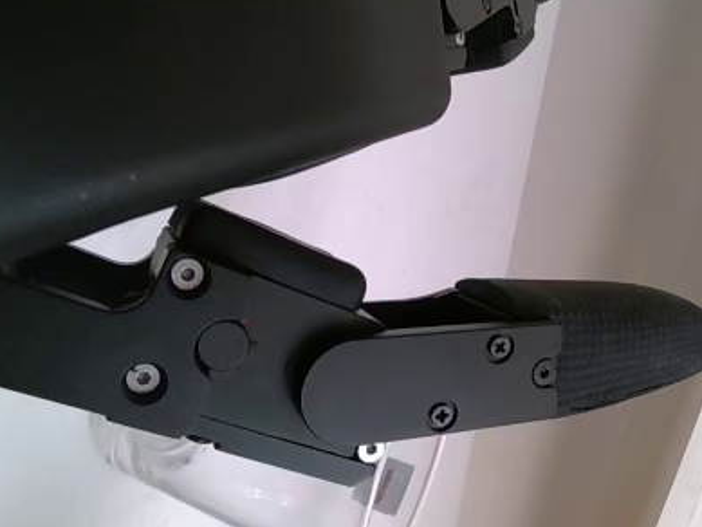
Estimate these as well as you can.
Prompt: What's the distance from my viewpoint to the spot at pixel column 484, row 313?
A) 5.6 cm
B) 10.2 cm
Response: B

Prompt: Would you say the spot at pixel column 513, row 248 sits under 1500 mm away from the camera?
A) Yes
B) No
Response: A

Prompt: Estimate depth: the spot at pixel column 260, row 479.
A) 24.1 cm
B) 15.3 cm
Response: A

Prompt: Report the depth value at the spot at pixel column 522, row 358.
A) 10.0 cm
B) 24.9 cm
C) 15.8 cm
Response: A

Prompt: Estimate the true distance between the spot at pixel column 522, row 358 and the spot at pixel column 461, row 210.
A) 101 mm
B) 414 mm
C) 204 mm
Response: B

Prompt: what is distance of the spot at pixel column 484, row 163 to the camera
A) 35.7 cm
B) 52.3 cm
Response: B

